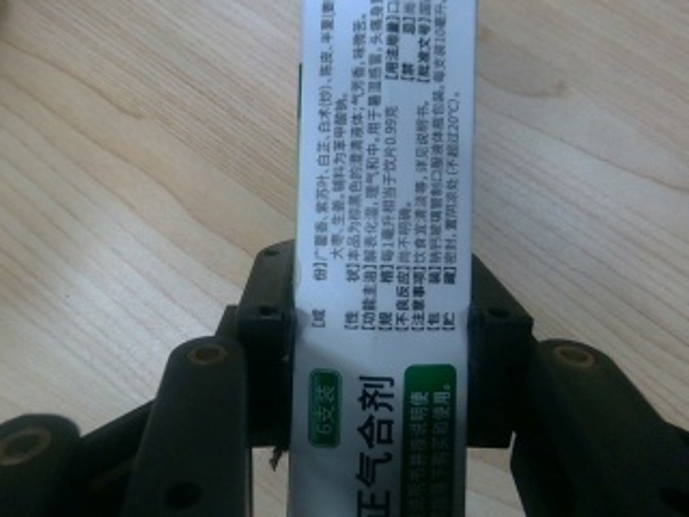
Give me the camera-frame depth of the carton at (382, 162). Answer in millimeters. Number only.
82
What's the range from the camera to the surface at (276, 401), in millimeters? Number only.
80
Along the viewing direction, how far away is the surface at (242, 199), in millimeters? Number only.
167
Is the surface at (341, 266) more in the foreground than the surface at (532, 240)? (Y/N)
Y.
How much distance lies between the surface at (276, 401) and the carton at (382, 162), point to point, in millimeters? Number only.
45
